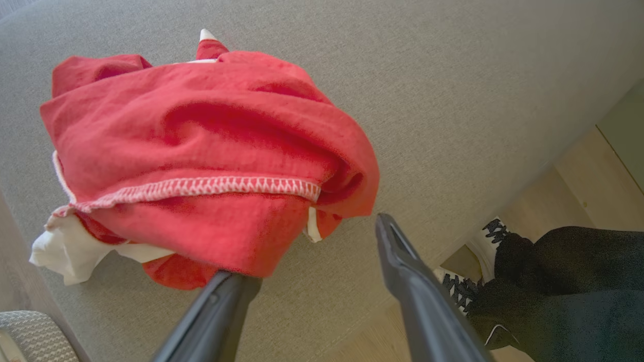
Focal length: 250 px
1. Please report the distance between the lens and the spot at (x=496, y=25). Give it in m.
0.340 metres
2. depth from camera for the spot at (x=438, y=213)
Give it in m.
0.283 metres
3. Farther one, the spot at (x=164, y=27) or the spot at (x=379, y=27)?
the spot at (x=379, y=27)
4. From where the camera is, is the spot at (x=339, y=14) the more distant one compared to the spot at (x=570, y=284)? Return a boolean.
false
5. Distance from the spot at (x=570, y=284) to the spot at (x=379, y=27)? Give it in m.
0.562 metres
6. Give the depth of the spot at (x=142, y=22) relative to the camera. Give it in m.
0.280 metres
